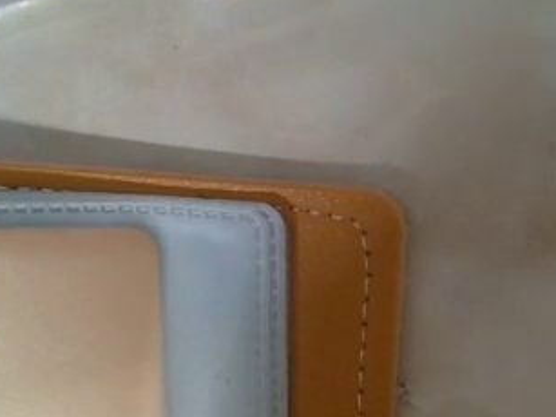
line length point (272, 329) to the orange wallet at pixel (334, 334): 0.7 cm
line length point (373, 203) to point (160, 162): 2.8 cm
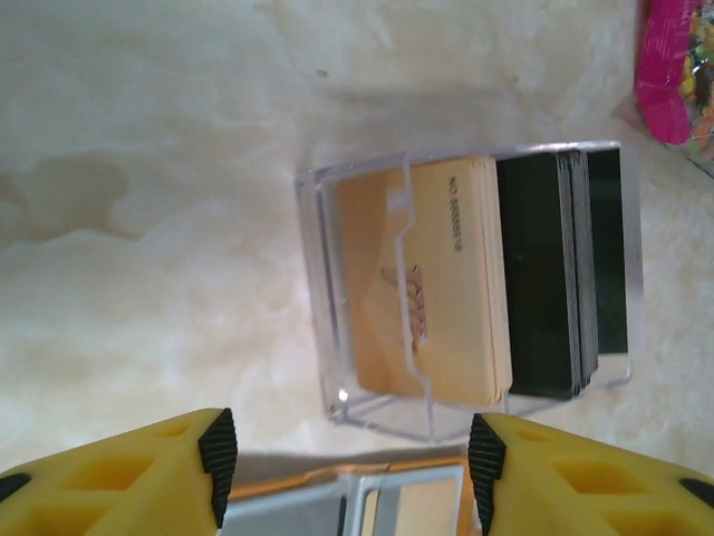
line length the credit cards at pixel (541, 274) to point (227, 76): 13.4 cm
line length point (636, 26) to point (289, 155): 28.3 cm
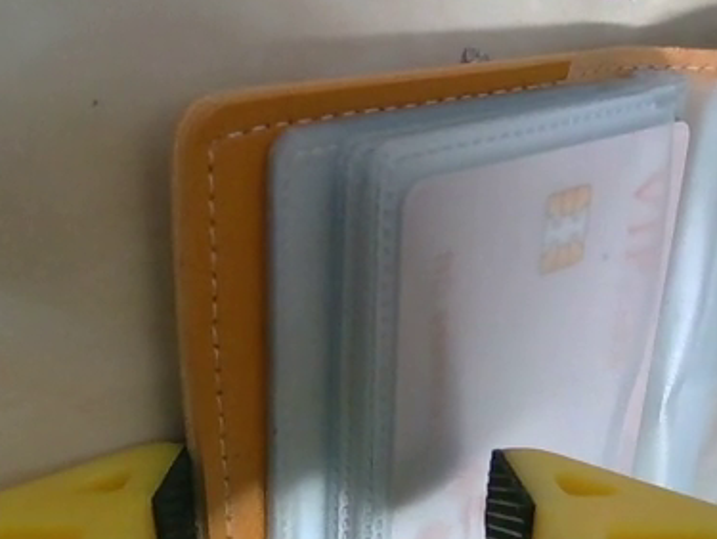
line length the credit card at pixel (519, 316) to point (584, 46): 4.2 cm
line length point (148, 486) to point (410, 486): 3.5 cm
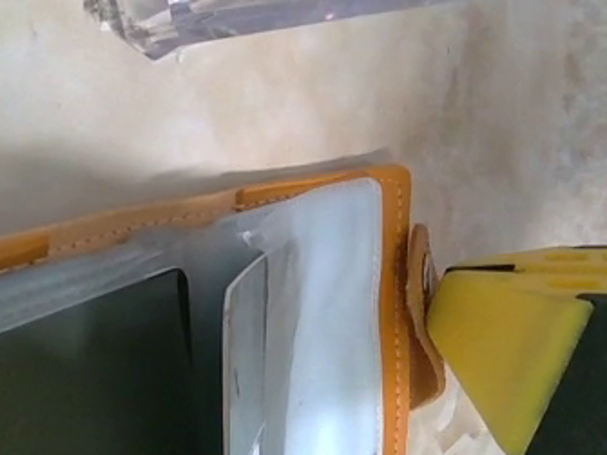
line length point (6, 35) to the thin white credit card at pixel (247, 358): 6.0 cm
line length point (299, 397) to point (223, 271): 4.0 cm
